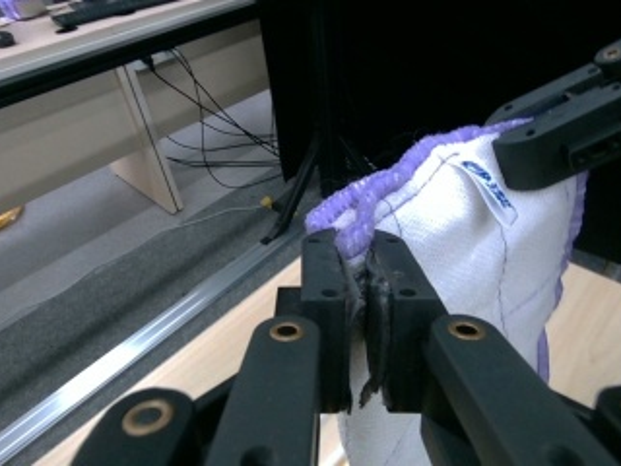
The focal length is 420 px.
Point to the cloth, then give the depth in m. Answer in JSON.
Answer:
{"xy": [470, 241], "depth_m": 0.122}

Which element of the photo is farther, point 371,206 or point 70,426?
point 70,426

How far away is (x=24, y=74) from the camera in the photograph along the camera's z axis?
779mm

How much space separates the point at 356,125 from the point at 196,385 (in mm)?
1174

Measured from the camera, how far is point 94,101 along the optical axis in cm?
136.4

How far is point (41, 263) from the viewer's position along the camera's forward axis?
1.608 m

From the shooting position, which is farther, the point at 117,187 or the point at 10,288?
the point at 117,187

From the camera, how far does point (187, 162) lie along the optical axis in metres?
2.071

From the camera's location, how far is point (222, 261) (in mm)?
1514

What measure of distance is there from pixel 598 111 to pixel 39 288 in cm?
174.4

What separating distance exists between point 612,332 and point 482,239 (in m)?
0.436

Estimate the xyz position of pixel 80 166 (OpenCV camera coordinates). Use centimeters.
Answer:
(-77.5, -22.6, 142.4)

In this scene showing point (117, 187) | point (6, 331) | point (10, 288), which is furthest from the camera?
point (117, 187)

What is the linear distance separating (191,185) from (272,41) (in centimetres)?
84.1

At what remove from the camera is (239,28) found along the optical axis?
157.5cm

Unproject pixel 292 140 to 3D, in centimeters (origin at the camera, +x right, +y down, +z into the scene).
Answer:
(-6.6, -33.6, 153.5)

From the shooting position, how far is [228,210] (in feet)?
5.684

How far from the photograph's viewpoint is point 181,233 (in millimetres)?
1651
